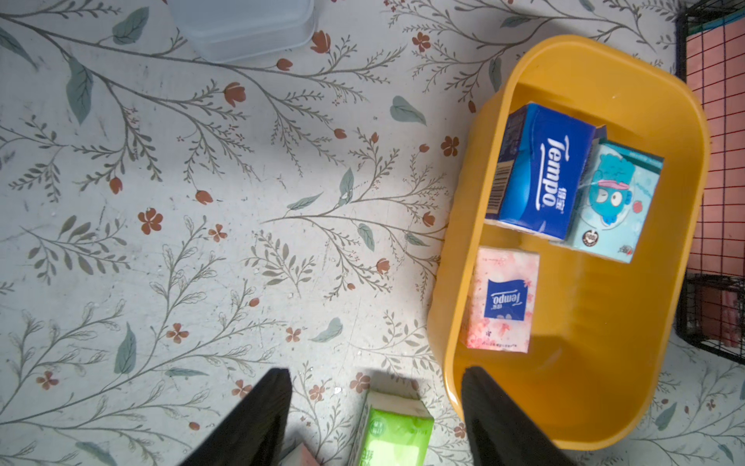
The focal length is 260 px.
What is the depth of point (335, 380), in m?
0.215
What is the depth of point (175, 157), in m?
0.188
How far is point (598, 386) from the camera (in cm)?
20.0
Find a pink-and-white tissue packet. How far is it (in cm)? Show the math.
Location: (498, 316)
Edge pixels: (493, 350), (506, 249)
Size in pixels = sqrt((506 - 493)^2 + (350 - 249)^2) = 102 px
Actual size ≈ 7.2 cm
Depth = focal length * actual size / size in pixels = 260 * 7.2 / 102 = 18.4 cm
